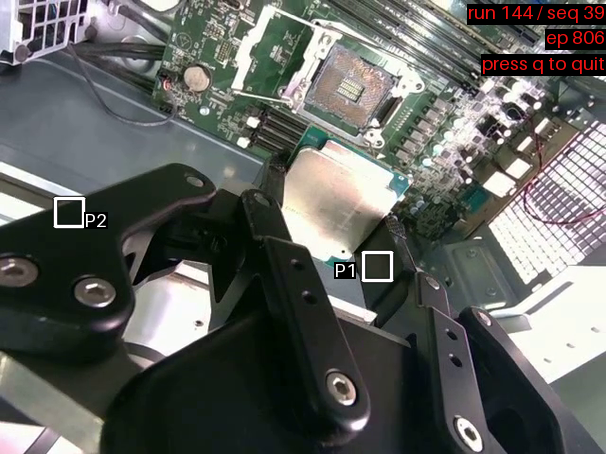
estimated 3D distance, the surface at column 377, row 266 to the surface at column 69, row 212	0.105m
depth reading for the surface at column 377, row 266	0.145m
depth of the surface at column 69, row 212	0.076m
